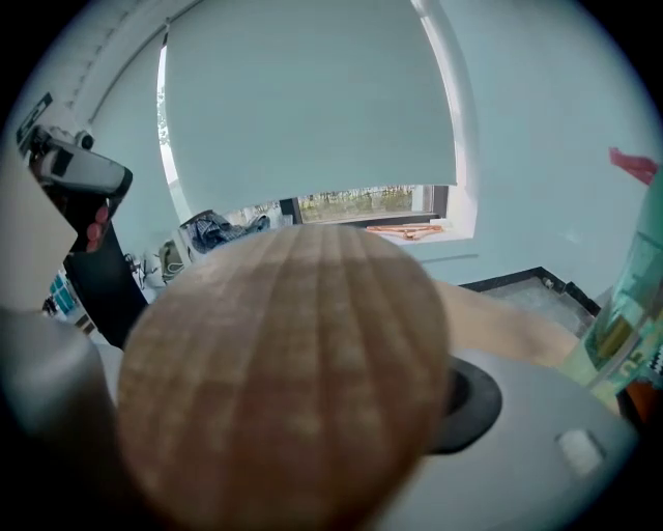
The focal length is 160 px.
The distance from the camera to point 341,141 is 24in.
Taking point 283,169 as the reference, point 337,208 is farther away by 13in.
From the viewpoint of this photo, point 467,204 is 24in away.
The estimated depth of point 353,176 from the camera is 27in.
